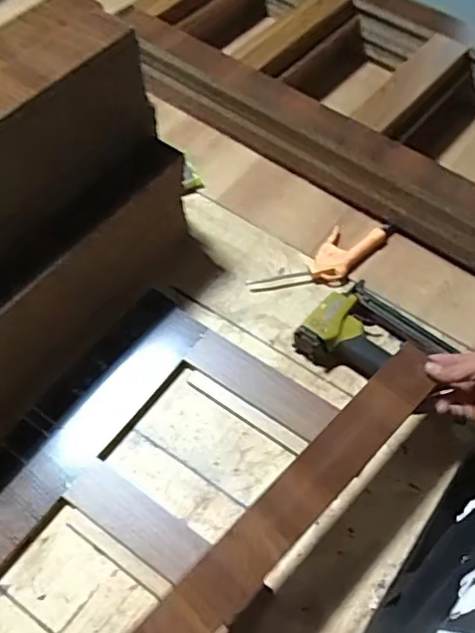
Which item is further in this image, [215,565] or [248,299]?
[248,299]

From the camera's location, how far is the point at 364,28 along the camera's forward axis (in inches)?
44.52

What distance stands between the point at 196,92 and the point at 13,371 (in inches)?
23.08

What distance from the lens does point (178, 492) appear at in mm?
676

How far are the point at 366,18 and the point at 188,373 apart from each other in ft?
2.645

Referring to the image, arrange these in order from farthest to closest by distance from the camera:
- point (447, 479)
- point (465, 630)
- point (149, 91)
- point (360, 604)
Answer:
point (149, 91) → point (447, 479) → point (360, 604) → point (465, 630)

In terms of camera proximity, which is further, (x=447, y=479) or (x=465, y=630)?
(x=447, y=479)

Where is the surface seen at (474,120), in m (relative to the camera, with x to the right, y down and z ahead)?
(0.434, -0.354, 1.040)

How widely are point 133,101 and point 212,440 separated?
437 millimetres

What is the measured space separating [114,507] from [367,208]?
609 mm

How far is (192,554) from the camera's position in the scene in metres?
0.624

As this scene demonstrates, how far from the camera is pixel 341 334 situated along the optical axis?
2.484ft

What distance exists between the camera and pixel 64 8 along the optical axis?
694 millimetres

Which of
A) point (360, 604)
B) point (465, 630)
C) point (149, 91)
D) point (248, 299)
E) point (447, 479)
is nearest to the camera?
point (465, 630)

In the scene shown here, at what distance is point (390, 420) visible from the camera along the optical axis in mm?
607

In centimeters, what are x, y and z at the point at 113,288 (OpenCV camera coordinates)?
(-17.3, -3.7, 79.0)

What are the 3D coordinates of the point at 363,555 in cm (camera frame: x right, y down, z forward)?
(15.2, 28.8, 63.7)

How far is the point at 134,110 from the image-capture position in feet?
2.398

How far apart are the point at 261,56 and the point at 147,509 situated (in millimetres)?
760

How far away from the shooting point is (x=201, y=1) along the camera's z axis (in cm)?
114.2

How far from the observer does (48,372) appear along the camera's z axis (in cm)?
74.6

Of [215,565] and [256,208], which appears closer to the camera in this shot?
[215,565]

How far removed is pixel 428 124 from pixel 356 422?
0.592 metres
